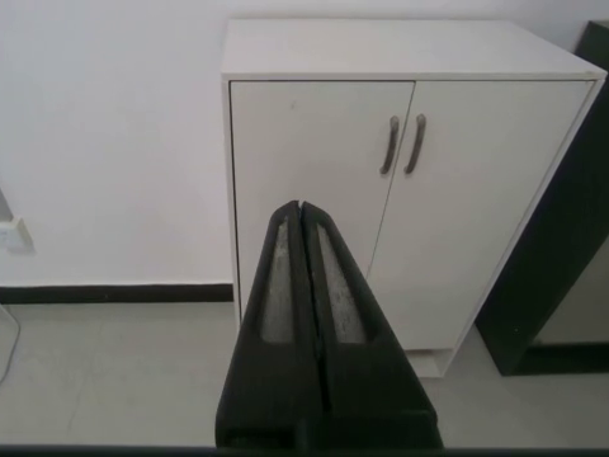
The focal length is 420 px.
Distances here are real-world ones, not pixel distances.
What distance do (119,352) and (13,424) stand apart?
290 mm

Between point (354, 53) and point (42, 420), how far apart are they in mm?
1068

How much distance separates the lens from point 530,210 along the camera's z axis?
775 mm

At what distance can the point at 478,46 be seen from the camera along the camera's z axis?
2.265 feet

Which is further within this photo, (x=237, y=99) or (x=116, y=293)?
(x=116, y=293)

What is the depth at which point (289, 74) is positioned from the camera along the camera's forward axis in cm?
55.6

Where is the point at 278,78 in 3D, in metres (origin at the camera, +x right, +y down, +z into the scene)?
(-0.036, -0.200, 0.557)

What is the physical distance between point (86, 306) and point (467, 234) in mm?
1075

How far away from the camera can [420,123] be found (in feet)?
2.073

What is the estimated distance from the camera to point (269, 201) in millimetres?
682

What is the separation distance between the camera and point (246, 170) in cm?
64.0

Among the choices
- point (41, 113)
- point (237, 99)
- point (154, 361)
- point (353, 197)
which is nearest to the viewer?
point (237, 99)

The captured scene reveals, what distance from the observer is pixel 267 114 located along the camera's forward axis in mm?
587

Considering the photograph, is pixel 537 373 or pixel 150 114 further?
pixel 537 373

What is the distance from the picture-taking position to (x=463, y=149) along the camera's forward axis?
0.677 metres

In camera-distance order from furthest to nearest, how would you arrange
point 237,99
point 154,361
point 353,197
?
point 154,361, point 353,197, point 237,99

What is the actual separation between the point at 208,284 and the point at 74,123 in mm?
574

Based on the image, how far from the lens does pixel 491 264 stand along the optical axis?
34.01 inches

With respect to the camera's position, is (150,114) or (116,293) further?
(116,293)

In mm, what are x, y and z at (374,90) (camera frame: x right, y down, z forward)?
(95, -190, 590)

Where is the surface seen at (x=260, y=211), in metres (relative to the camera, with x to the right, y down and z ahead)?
(-0.074, -0.029, 0.693)

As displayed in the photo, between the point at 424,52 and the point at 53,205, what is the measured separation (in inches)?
35.48

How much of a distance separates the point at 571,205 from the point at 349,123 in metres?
0.576
